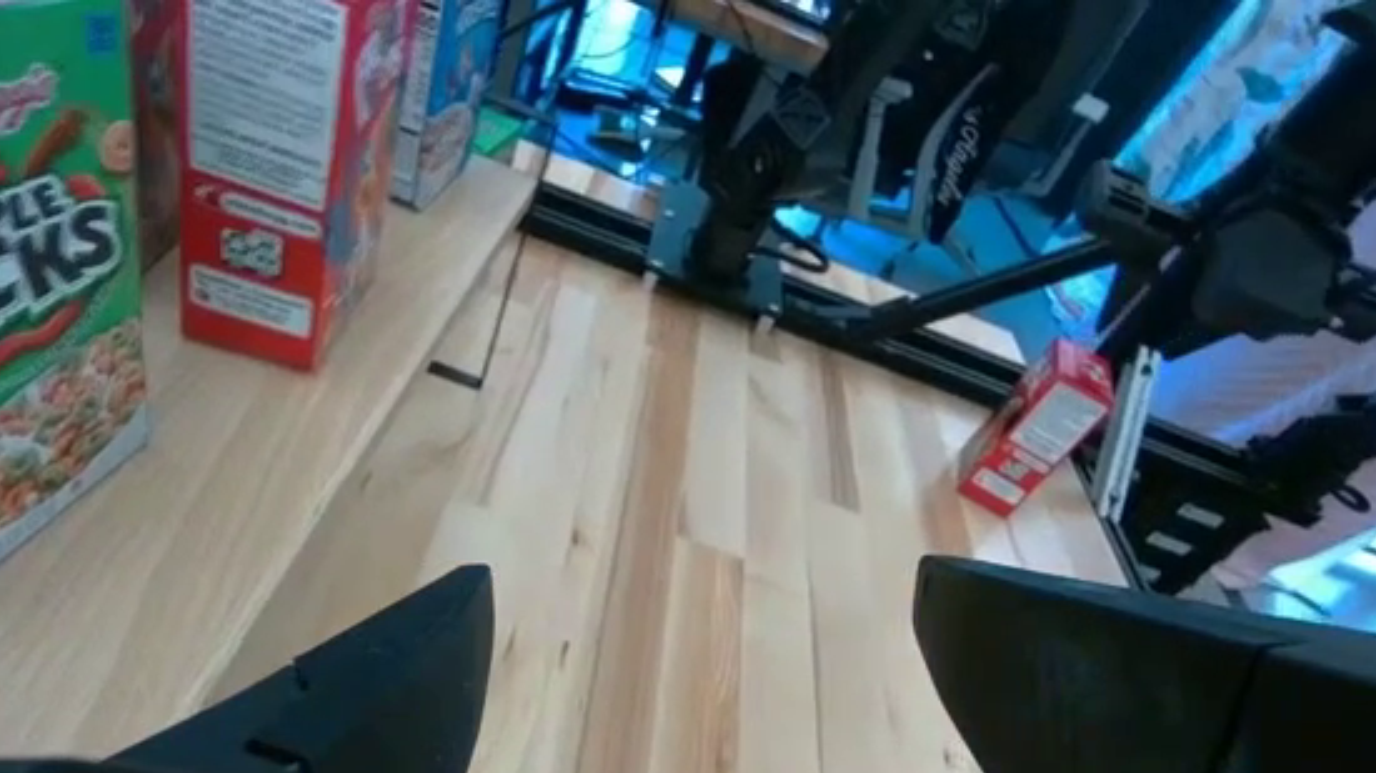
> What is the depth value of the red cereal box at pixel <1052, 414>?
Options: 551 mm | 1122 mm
551 mm
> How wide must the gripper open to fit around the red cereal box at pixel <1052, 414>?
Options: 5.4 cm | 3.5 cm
5.4 cm
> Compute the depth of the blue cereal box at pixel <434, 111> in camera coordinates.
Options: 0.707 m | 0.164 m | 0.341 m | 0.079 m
0.341 m
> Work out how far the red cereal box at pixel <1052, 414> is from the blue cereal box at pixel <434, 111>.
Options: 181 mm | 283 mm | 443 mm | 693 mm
443 mm
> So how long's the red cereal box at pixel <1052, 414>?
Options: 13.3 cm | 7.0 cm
13.3 cm
